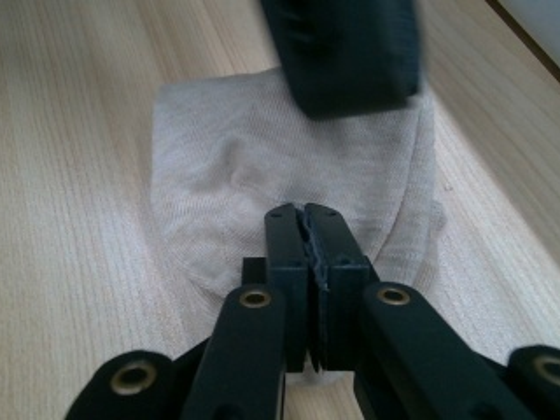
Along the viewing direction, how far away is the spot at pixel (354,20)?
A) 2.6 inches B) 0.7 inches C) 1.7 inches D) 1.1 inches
A
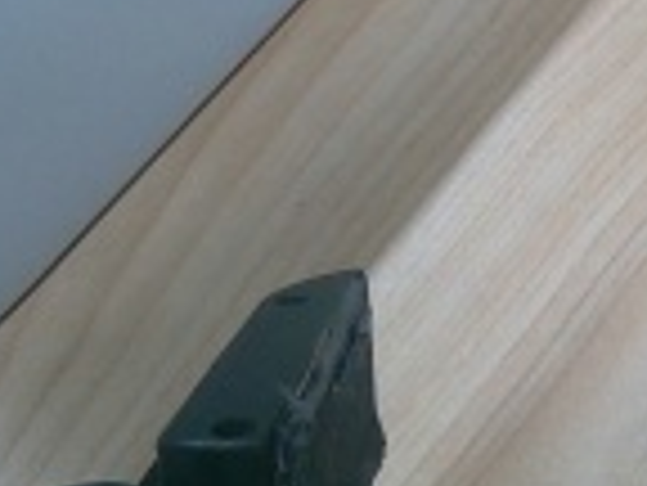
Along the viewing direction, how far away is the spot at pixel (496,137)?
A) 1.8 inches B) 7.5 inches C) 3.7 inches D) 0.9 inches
B
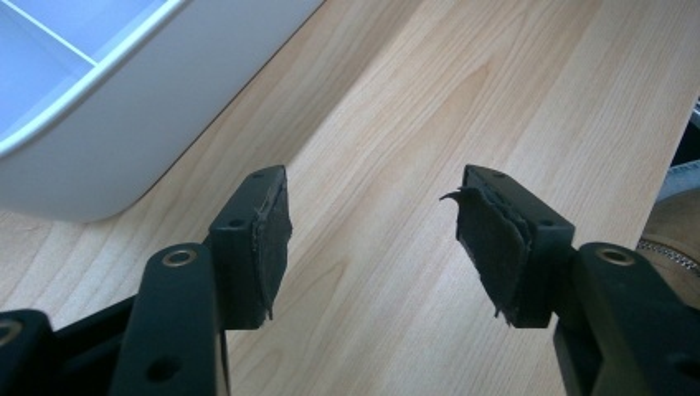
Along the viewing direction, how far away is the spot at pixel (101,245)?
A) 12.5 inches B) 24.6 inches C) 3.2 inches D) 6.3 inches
D
